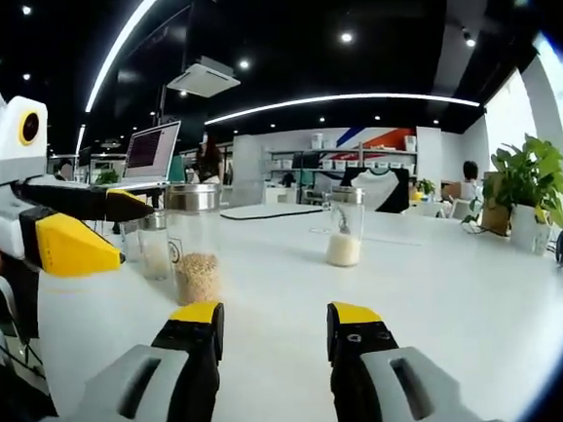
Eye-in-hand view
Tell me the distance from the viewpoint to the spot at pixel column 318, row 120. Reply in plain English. The spot at pixel column 318, row 120 lies at roughly 514.6 centimetres from the camera.
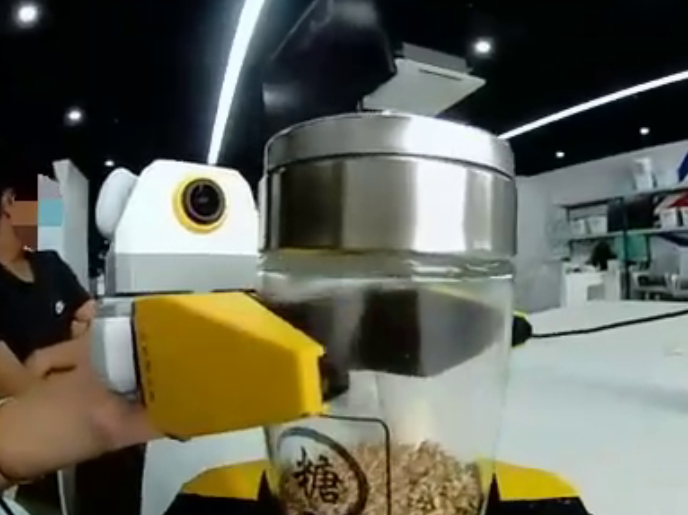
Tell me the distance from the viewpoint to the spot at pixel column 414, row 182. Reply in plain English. The spot at pixel column 414, row 182 lies at roughly 6.4 centimetres from the camera.
